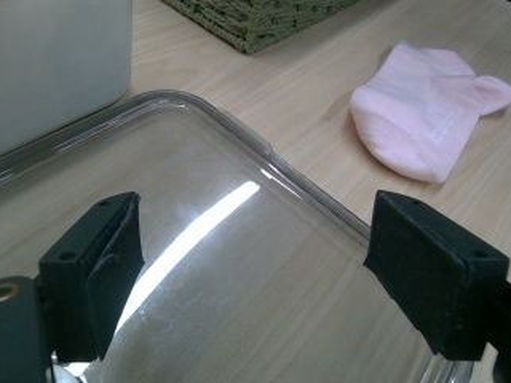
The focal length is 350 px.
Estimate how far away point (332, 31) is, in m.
0.304
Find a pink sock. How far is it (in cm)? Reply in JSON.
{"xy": [420, 104], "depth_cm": 25.2}
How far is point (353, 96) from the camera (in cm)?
22.5
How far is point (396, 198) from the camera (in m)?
0.091
